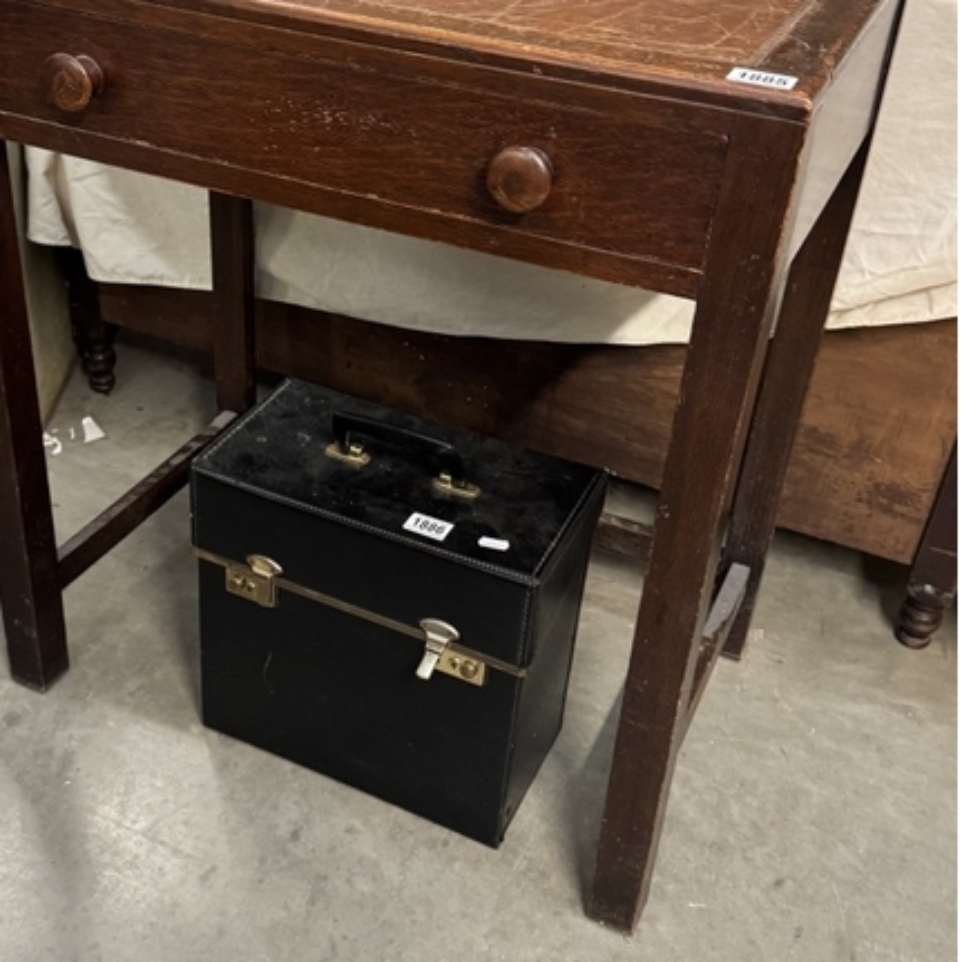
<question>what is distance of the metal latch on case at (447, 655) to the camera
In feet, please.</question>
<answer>5.7 ft</answer>
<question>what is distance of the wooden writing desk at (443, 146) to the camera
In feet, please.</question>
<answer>4.8 ft</answer>
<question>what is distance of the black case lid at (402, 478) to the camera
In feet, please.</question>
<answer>5.8 ft</answer>
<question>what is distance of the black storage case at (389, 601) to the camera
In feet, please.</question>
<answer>5.7 ft</answer>
